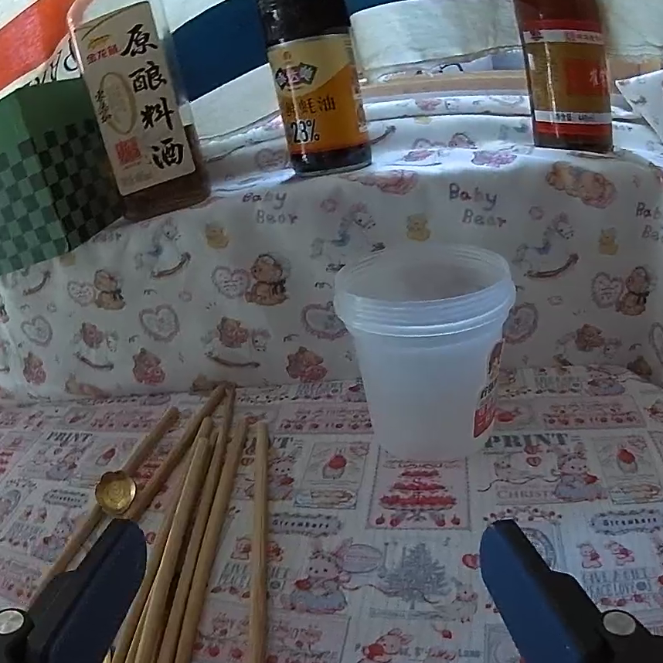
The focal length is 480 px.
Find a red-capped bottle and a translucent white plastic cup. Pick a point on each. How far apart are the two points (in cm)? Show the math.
Red-capped bottle: pixel (573, 45), depth ≈ 21.7 cm
Translucent white plastic cup: pixel (423, 311), depth ≈ 21.0 cm
Gap across the image ≈ 23.1 cm
Depth gap = 21.7 - 21.0 = 0.7 cm
Total distance = √(gap across the image² + depth gap²) = √(23.1² + 0.7²) = 23.1 cm
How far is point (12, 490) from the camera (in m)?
0.317
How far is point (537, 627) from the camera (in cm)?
7.3
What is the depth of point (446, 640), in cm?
17.6
